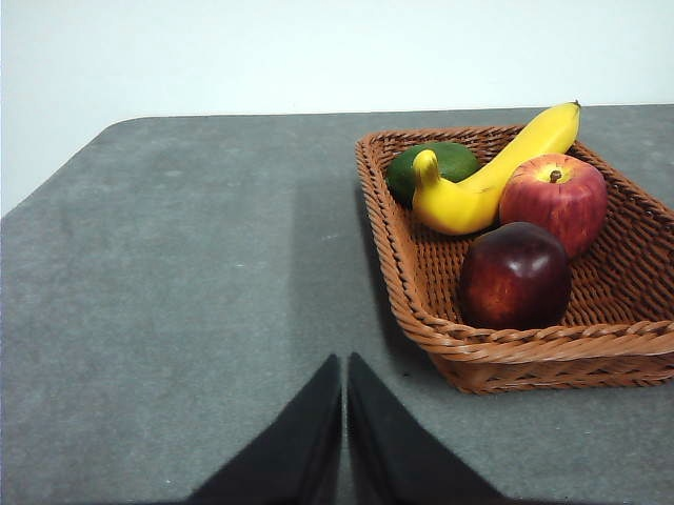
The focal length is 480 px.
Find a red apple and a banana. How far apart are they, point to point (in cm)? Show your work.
Red apple: at (555, 192), depth ≈ 31.4 cm
Banana: at (461, 207), depth ≈ 34.4 cm
Offset across the image ≈ 5.4 cm
Depth offset = 34.4 - 31.4 = 3.0 cm
Distance = sqrt(offset across the image^2 + depth offset^2) = sqrt(5.4^2 + 3.0^2) = 6.2 cm
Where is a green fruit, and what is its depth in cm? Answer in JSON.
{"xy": [457, 162], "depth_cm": 39.4}
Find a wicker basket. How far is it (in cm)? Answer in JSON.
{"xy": [612, 339], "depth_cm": 21.2}
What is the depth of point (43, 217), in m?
0.43
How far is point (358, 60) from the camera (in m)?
0.66
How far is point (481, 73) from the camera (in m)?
0.69
